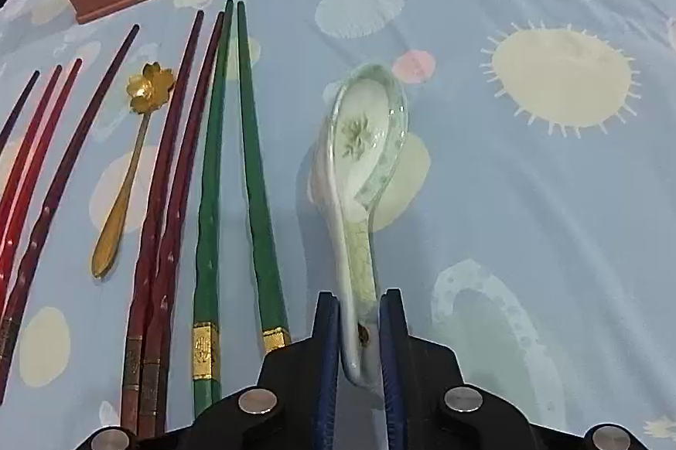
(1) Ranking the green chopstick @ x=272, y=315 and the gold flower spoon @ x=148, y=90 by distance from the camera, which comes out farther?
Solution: The gold flower spoon
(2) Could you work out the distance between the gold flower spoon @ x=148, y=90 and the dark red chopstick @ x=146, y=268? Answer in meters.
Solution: Approx. 0.102 metres
